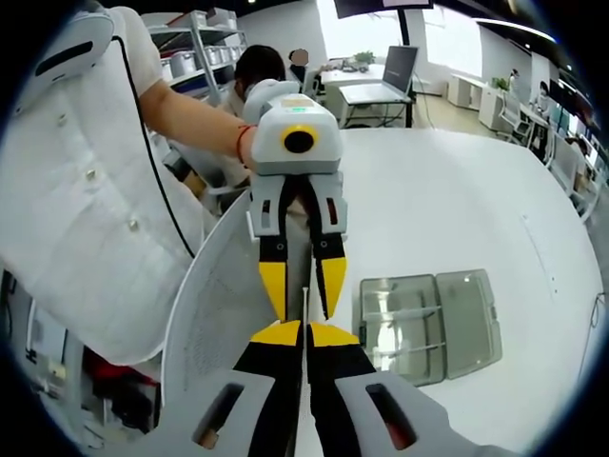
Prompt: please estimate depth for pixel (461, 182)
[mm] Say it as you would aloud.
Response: four hundred ten millimetres

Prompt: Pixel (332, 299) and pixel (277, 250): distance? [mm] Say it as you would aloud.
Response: fifty-seven millimetres

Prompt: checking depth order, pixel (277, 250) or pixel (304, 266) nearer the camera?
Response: pixel (277, 250)

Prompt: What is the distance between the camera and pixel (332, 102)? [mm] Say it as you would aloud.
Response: two thousand four hundred sixty-two millimetres

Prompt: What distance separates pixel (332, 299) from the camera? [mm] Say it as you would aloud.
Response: one hundred fifty millimetres

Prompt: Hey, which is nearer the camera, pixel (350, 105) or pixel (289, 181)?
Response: pixel (289, 181)

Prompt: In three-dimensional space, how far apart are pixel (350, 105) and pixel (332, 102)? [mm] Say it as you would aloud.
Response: two thousand three hundred fourteen millimetres

